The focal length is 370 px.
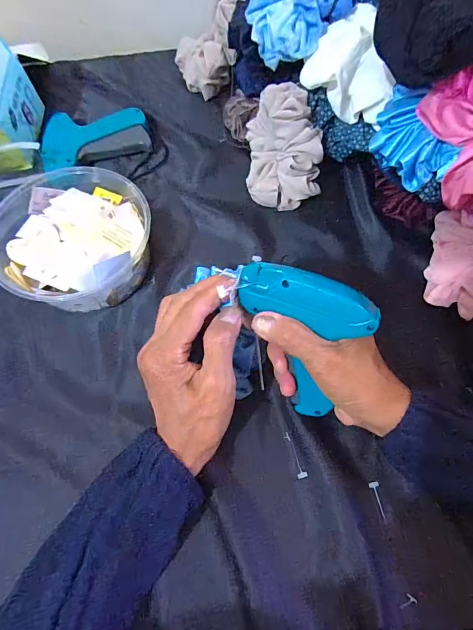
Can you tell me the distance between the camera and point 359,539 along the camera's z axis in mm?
272

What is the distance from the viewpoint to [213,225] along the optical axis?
1.384 feet

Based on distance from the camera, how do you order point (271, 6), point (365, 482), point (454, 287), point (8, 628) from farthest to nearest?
point (271, 6) > point (454, 287) > point (365, 482) > point (8, 628)

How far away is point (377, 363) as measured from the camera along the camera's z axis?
263 millimetres

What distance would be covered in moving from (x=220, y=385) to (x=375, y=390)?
108mm

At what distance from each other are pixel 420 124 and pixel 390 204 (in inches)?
4.82

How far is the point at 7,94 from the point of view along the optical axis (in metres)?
0.434

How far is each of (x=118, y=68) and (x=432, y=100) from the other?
1.457 feet

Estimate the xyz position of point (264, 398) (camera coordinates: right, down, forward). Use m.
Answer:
(0.025, 0.075, 0.323)

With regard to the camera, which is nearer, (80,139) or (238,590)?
(238,590)

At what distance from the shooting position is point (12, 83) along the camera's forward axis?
448 mm

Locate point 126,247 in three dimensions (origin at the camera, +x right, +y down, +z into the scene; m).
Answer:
(-0.101, -0.061, 0.360)

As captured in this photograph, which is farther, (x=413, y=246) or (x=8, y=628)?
(x=413, y=246)

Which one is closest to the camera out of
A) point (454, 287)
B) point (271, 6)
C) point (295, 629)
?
point (295, 629)

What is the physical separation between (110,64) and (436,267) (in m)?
0.511

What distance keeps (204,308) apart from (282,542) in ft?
0.617

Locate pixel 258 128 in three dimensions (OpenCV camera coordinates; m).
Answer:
(0.025, -0.197, 0.411)

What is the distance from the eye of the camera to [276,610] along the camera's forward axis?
0.257m

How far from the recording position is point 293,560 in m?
0.269

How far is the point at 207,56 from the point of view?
18.44 inches

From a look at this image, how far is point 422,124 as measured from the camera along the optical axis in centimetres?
28.3

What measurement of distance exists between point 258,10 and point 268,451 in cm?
40.9

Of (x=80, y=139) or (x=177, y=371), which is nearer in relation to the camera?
(x=177, y=371)
